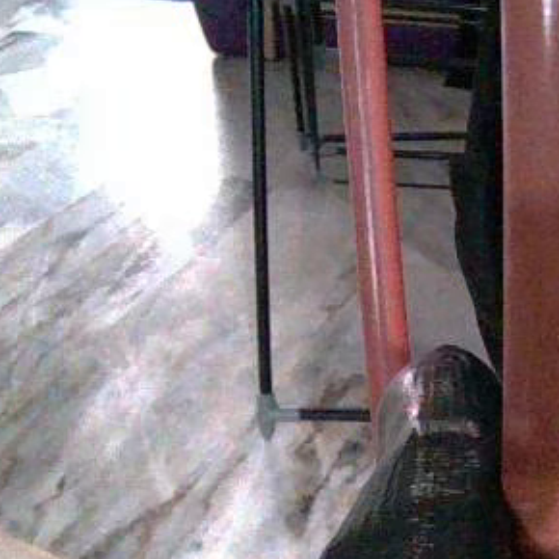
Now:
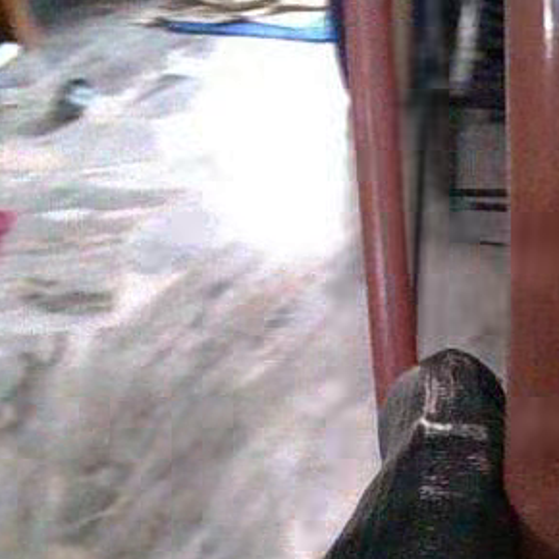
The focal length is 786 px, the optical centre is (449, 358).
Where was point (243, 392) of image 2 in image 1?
[101, 335]
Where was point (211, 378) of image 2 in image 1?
[66, 324]
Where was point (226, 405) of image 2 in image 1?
[82, 349]
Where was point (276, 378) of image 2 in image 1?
[136, 321]
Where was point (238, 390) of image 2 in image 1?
[95, 334]
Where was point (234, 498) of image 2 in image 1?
[91, 436]
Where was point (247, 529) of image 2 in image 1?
[106, 464]
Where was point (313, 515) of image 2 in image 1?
[175, 447]
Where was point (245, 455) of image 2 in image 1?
[103, 395]
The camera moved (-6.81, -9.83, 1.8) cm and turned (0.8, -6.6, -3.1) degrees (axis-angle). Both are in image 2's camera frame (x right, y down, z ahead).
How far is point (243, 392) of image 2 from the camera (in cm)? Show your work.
Match in image 1: (101, 335)
Lens distortion: small
Corrected for the turn = (101, 335) rotated by (-0.8, 6.6, 3.1) degrees = (206, 331)
Disparity in y = 331 - 392 = -61 px
Pixels from centre = 331 - 358 = -27 px
Depth = (focal length * move down - pixels from centre * move ahead) / disparity = (786 * (-9.83) - (-27) * 1.8) / (-61) = (-7726.38 - (-48.6)) / (-61) = -7677.78 / (-61) = 125.9 cm
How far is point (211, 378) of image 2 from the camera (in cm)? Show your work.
Match in image 1: (66, 324)
Lens distortion: small
Corrected for the turn = (66, 324) rotated by (-0.8, 6.6, 3.1) degrees = (175, 319)
Disparity in y = 319 - 378 = -59 px
Pixels from centre = 319 - 358 = -39 px
Depth = (focal length * move down - pixels from centre * move ahead) / disparity = (786 * (-9.83) - (-39) * 1.8) / (-59) = (-7726.38 - (-70.2)) / (-59) = -7656.18 / (-59) = 129.8 cm
